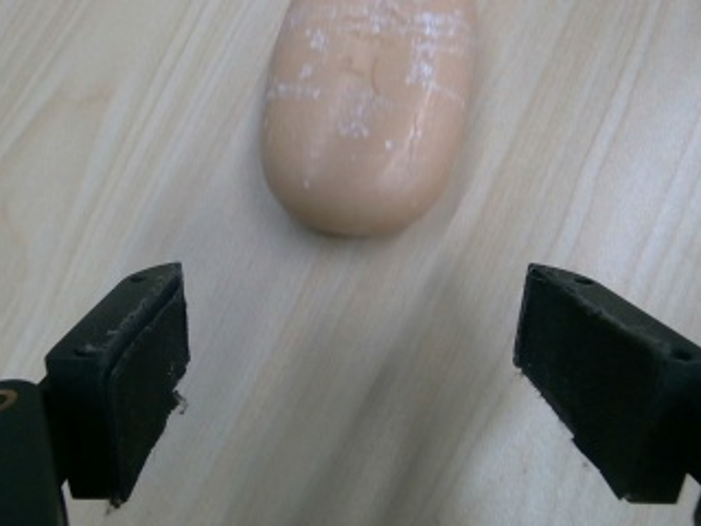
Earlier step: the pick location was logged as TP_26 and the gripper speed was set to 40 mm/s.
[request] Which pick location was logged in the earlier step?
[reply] TP_26
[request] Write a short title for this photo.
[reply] Gripper approaching a smooth rounded object
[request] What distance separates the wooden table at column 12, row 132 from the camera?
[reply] 6.3 inches
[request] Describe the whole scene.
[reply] A smooth, peach-coloured object with a rounded end and white scuff marks lies on a light wood-grain surface, partly cut off by the top of the view. Two black gripper fingers reach in from the left and right, spread apart with nothing between them.
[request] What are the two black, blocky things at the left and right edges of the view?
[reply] The gripper's fingers
